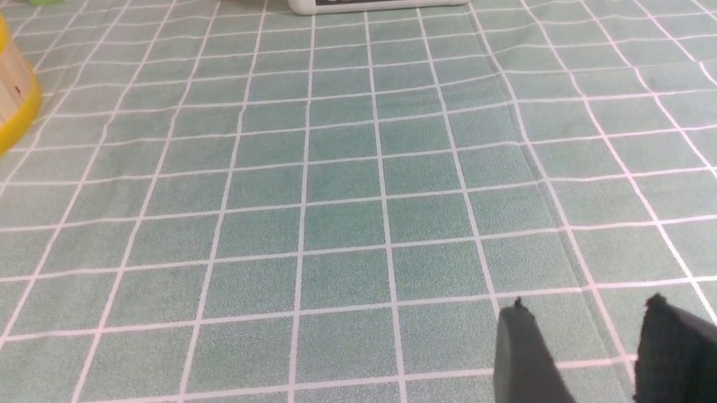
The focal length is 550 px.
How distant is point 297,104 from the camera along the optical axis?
0.411 m

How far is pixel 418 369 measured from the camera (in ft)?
0.764

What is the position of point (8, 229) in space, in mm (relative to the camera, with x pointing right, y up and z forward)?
(-211, -17, 340)

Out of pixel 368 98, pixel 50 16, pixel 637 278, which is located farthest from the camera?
pixel 50 16

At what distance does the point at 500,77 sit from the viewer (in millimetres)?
404

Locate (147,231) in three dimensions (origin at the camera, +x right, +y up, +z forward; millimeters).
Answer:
(-122, -17, 324)

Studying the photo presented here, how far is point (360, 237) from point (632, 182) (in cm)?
15.3

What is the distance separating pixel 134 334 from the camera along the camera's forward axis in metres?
0.267

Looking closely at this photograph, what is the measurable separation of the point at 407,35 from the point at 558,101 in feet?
0.510

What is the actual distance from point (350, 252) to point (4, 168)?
0.265m

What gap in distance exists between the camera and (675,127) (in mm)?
337

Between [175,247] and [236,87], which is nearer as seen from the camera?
[175,247]

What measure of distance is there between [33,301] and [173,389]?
106 millimetres

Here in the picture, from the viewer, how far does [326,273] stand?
0.281 metres

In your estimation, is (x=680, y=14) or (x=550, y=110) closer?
(x=550, y=110)

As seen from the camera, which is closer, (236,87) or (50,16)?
(236,87)

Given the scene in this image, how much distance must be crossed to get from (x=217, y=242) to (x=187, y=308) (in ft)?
0.150

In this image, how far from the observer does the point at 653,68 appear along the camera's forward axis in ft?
1.287

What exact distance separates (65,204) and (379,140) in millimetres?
202

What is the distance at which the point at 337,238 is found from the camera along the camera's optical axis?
0.983ft

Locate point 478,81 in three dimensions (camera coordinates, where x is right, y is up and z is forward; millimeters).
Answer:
(87, 87, 403)

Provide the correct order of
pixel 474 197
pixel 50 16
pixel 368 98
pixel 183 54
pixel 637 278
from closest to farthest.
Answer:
pixel 637 278, pixel 474 197, pixel 368 98, pixel 183 54, pixel 50 16

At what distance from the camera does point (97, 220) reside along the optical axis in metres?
0.336
